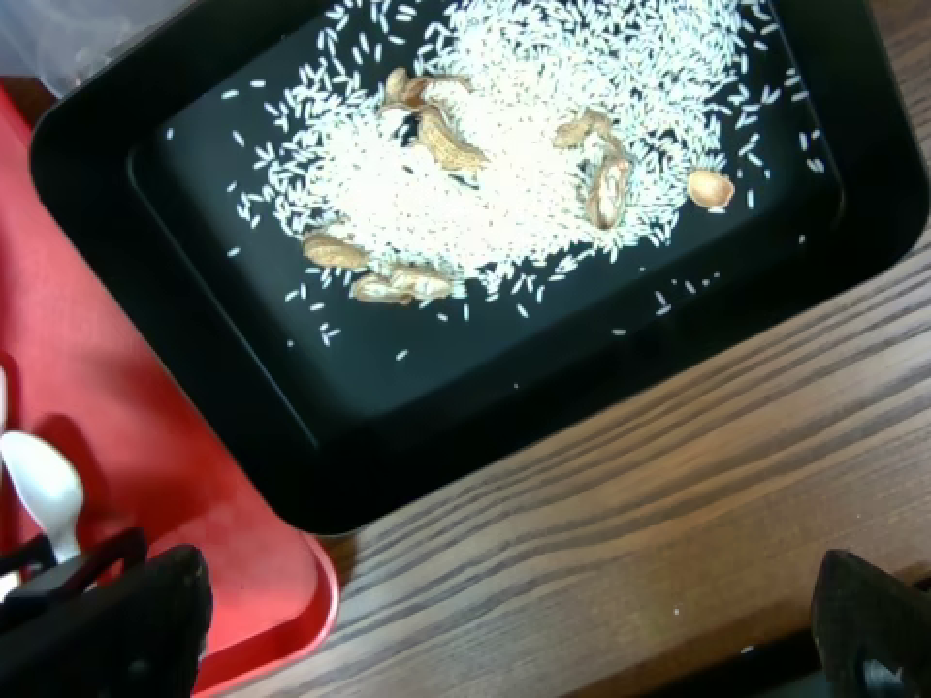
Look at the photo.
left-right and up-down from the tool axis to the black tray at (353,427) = Left by 71 mm, down by 79 mm
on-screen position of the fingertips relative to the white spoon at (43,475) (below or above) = Below
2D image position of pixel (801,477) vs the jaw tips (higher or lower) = Higher
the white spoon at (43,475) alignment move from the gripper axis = Left by 216 mm, down by 102 mm
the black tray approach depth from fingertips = 171 mm
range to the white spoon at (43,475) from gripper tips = 290 mm
